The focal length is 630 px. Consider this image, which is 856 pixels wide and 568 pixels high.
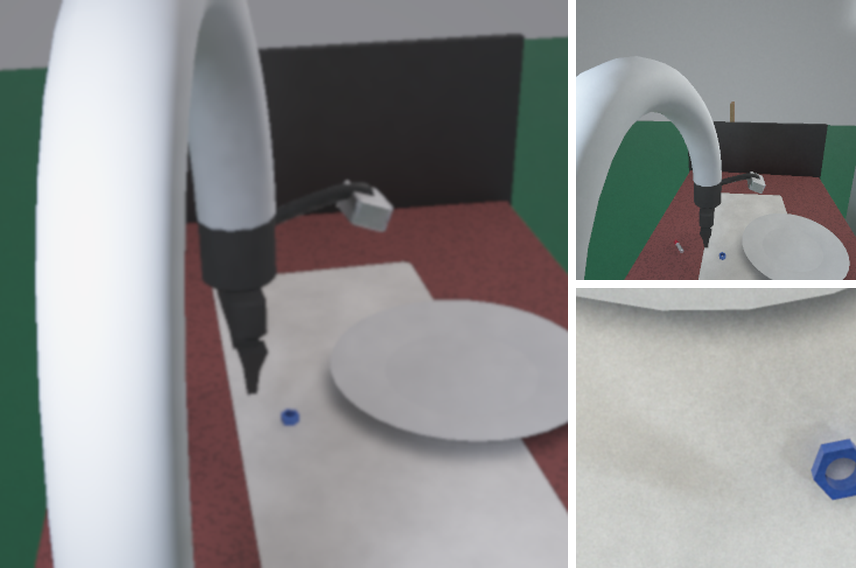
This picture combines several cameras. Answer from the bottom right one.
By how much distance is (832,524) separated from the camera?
20.4 cm

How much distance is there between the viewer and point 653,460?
0.655 ft

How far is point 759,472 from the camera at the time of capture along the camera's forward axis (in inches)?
7.84

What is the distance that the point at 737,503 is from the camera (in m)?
0.203

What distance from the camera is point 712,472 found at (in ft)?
0.656

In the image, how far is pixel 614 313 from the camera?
186mm

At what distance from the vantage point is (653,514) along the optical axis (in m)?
0.205

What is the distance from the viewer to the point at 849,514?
20.2cm
